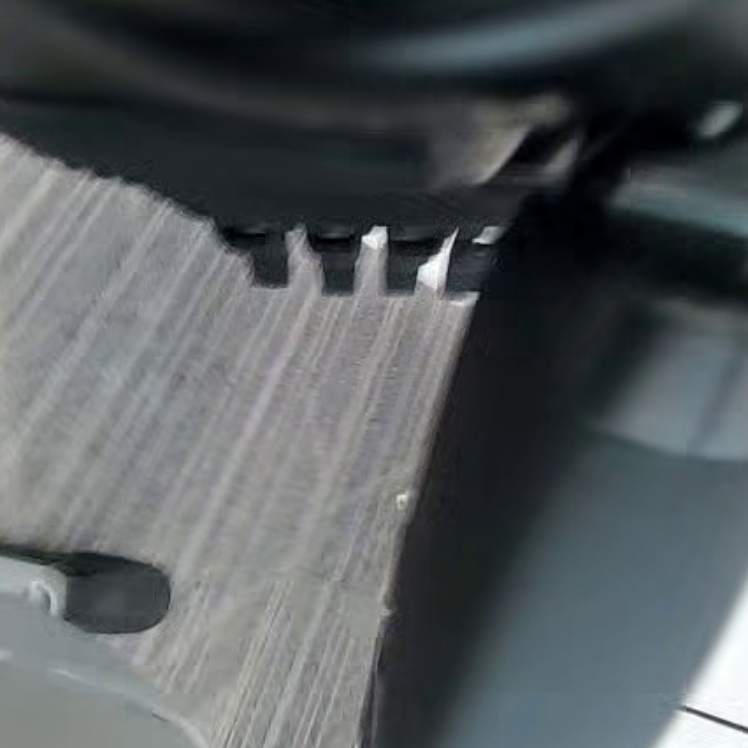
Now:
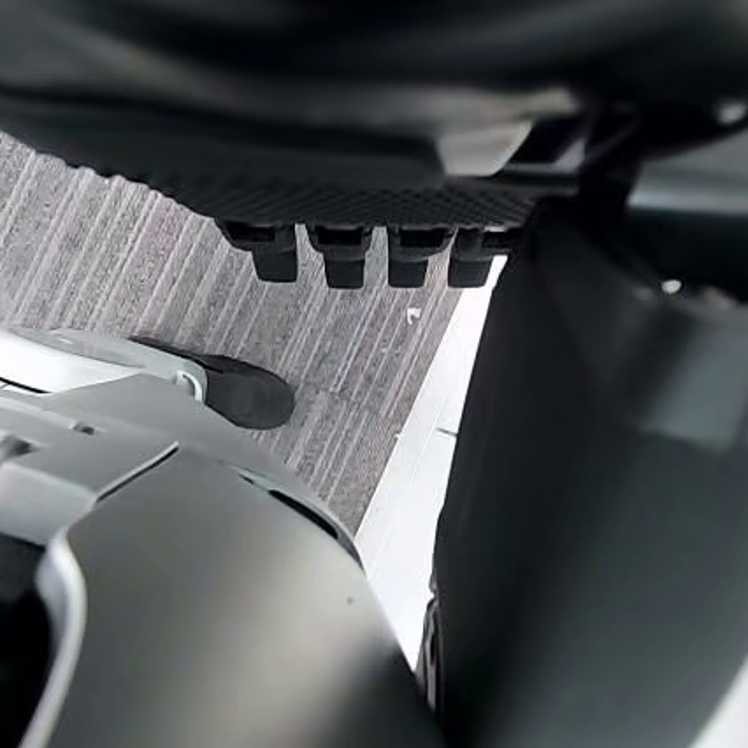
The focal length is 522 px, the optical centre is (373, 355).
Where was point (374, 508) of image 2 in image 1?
hidden
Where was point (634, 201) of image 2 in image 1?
moved
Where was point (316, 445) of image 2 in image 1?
[323, 637]
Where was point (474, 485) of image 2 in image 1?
on the gripper
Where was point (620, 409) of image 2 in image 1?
on the gripper
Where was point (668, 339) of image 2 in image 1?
on the gripper
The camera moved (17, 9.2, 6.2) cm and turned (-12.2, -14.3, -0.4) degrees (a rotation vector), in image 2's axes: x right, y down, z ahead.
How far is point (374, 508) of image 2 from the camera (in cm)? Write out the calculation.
Match in image 1: hidden, so can't triangulate
Depth by eye ≈ 61.6 cm
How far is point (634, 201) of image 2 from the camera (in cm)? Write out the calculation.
Match in image 1: it moved, so can't triangulate
Depth by eye ≈ 5.0 cm
